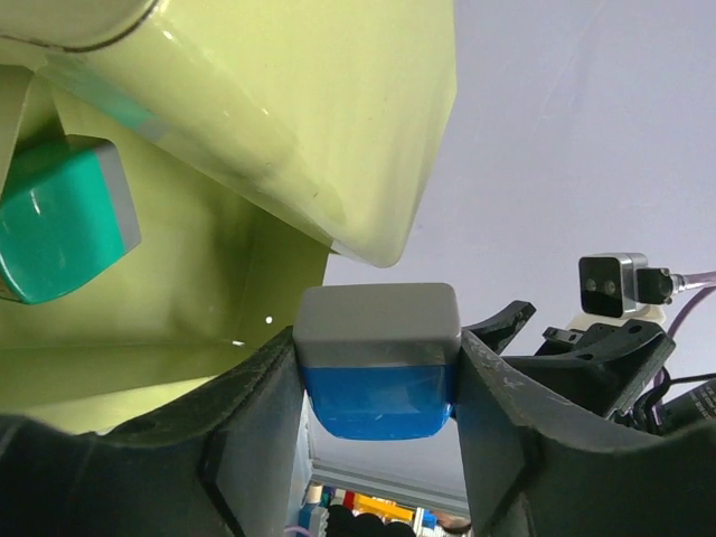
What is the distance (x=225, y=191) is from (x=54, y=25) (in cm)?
21.6

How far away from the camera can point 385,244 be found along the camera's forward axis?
27.5cm

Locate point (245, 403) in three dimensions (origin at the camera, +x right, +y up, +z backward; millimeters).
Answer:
(-20, -24, -85)

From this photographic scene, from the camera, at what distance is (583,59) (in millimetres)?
427

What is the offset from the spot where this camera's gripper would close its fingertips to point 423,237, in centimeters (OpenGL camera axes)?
(7.2, 5.7, -42.0)

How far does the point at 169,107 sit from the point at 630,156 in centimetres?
48.4

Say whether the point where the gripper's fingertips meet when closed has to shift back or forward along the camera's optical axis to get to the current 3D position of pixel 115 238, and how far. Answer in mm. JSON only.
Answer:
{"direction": "forward", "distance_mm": 31}

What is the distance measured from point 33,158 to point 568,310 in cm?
54.6

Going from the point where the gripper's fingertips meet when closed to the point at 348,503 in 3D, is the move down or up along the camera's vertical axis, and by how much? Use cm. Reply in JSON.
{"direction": "down", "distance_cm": 42.6}

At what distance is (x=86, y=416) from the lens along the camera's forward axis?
5.06 inches

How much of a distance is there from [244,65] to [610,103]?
447mm

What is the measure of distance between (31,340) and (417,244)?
44.4 cm

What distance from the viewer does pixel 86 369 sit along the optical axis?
0.161m

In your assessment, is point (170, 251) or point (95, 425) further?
point (170, 251)

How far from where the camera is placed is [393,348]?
119mm

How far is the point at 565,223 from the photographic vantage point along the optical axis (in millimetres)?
512

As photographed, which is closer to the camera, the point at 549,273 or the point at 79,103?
the point at 79,103

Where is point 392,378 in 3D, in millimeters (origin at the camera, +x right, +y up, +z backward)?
(9, -29, -125)

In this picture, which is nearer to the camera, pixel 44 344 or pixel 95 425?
pixel 95 425

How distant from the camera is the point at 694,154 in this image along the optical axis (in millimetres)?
442

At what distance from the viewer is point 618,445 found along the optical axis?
3.8cm

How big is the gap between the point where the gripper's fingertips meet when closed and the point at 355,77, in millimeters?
82

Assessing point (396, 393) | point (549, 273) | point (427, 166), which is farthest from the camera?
point (549, 273)

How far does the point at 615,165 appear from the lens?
467mm

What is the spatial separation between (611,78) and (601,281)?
0.227 metres

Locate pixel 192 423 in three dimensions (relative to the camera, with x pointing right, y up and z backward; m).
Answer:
(-0.025, -0.023, -0.073)

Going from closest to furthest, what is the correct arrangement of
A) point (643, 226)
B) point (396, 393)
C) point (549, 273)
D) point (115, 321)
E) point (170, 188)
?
point (396, 393) < point (115, 321) < point (170, 188) < point (643, 226) < point (549, 273)
